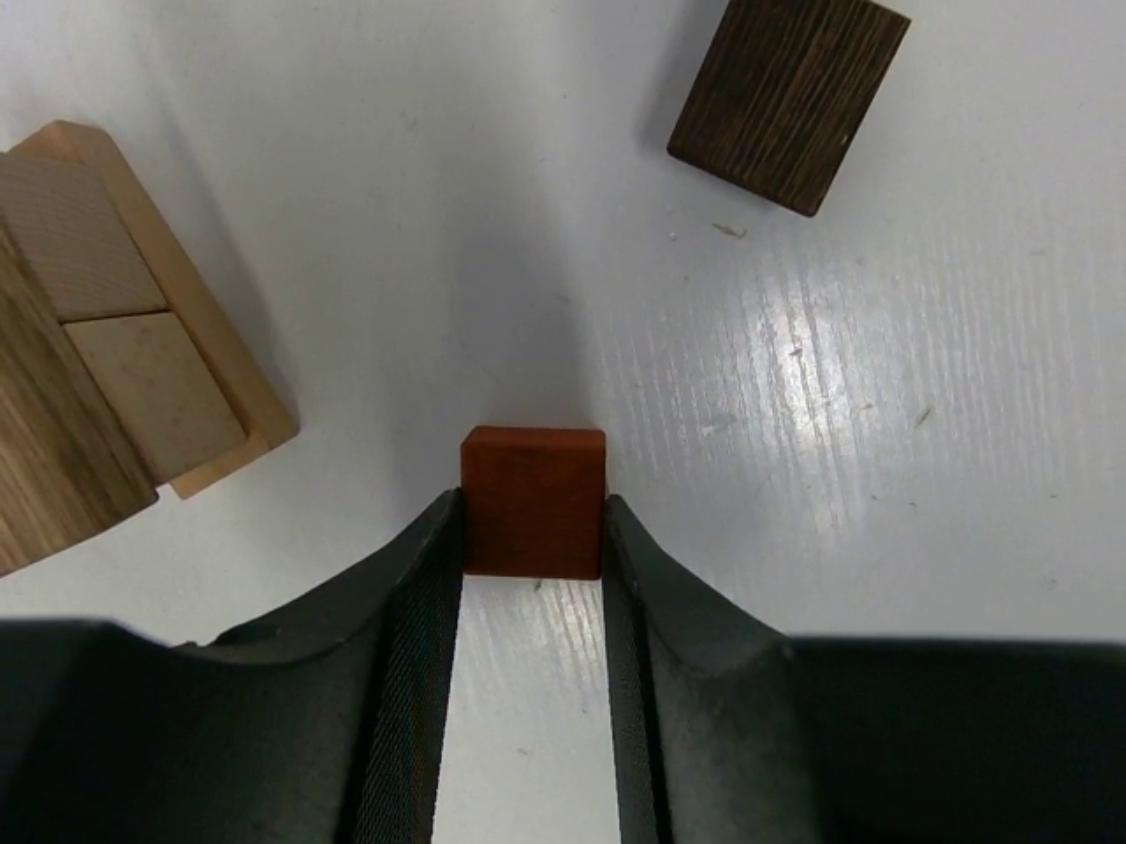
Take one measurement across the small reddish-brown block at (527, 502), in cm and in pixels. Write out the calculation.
Real size ≈ 2.8 cm
Edges: (465, 500), (604, 505)
Size in the image = √((604 − 465)² + (505 − 500)²) = 139 px
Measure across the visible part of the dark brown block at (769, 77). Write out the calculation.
Real size ≈ 2.9 cm
Edges: (707, 49), (862, 120)
Size in the image = √((862 − 707)² + (120 − 49)²) = 170 px
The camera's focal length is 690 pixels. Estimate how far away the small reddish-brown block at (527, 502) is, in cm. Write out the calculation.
Depth = focal length × real size / size in the image = 690 × 2.8 / 139 = 13.9 cm
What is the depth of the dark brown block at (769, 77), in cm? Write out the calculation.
Depth = focal length × real size / size in the image = 690 × 2.9 / 170 = 11.8 cm
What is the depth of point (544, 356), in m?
0.148
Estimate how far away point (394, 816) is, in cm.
8.6
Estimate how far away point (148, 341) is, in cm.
12.5
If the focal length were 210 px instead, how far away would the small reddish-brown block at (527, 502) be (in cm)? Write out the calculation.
Depth = focal length × real size / size in the image = 210 × 2.8 / 139 = 4.2 cm
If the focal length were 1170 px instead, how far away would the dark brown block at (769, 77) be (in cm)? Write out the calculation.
Depth = focal length × real size / size in the image = 1170 × 2.9 / 170 = 20.0 cm
